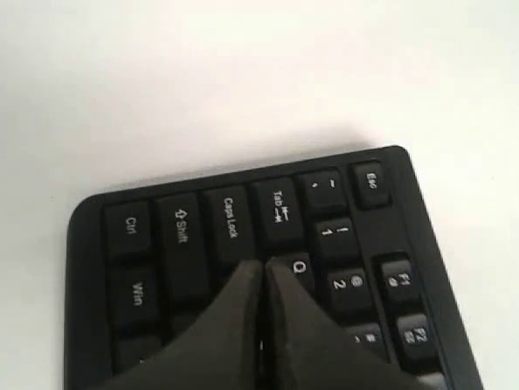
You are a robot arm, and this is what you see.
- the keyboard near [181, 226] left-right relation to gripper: Left.
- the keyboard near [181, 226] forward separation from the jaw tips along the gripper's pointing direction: 2.0 in.
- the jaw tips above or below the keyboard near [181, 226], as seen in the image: Below.
